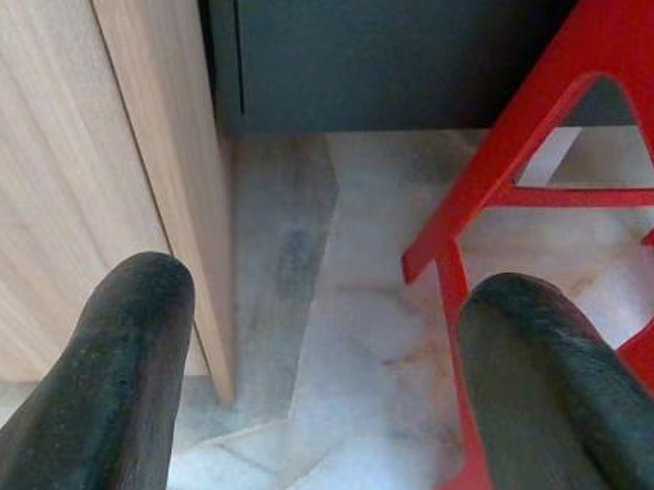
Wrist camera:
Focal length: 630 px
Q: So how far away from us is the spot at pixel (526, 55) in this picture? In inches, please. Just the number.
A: 18.9
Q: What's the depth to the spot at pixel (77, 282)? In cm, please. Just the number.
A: 37.4
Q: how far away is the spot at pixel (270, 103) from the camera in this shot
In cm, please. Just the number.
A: 49.8
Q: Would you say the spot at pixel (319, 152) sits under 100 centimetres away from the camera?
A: Yes.
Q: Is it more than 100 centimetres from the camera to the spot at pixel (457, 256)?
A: No.
